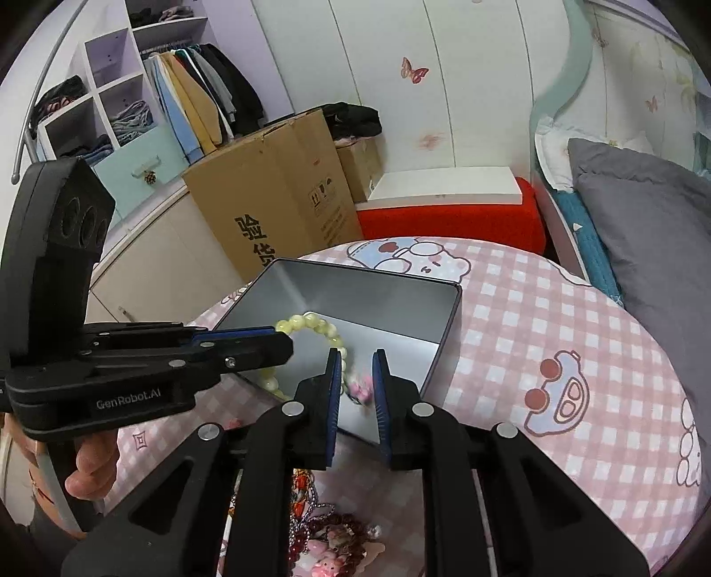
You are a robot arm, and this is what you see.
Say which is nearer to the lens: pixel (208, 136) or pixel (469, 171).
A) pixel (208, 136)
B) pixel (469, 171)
A)
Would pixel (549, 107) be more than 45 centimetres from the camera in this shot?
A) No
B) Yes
B)
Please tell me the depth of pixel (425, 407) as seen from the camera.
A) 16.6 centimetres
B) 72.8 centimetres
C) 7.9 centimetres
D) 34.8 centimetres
C)
